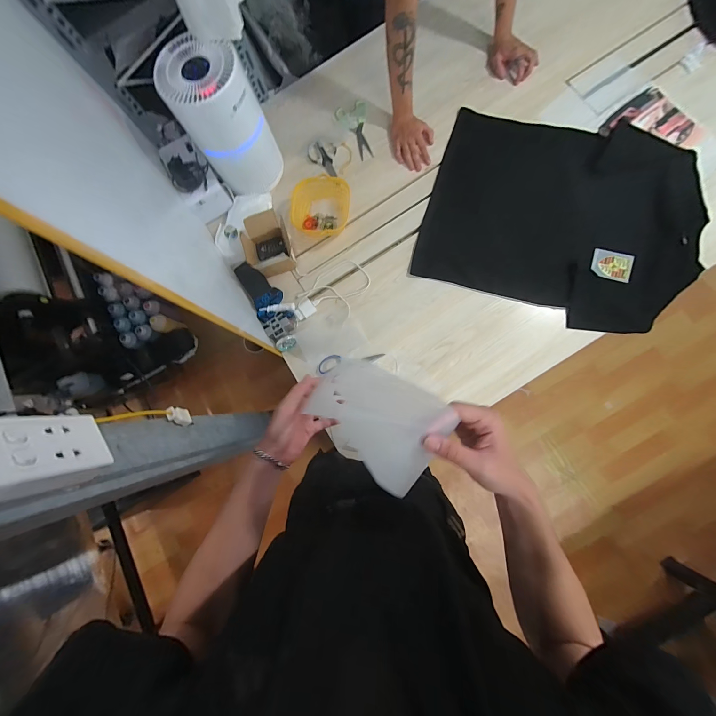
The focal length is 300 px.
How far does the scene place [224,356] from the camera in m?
1.60

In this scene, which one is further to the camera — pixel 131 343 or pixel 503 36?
pixel 131 343

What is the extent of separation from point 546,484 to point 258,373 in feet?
5.17

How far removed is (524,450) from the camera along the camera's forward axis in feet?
5.29

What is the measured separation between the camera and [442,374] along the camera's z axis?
825 mm

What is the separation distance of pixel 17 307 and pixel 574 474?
2.44m

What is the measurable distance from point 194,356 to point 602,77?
6.729 feet

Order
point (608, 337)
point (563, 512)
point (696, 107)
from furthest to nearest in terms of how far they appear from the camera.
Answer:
point (608, 337), point (563, 512), point (696, 107)

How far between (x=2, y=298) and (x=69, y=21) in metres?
0.85

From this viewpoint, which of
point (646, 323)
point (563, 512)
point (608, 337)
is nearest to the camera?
point (646, 323)

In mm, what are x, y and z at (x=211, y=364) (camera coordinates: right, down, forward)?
(-784, 34, 1610)

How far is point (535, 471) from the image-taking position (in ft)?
5.11

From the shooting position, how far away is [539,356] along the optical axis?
83.3 centimetres

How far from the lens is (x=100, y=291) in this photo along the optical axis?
1538mm

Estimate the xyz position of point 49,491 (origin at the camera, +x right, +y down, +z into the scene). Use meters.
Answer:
(-0.325, 0.140, 0.316)

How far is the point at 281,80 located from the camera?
1.11 m

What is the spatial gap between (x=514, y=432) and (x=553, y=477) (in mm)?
267

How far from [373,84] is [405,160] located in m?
0.29

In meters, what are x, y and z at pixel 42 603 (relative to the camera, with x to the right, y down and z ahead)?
(-0.796, 0.619, 0.760)

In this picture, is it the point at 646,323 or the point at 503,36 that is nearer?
the point at 646,323

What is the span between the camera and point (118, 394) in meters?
1.54

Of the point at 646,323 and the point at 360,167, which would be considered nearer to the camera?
the point at 646,323

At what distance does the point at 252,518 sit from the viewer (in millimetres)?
445
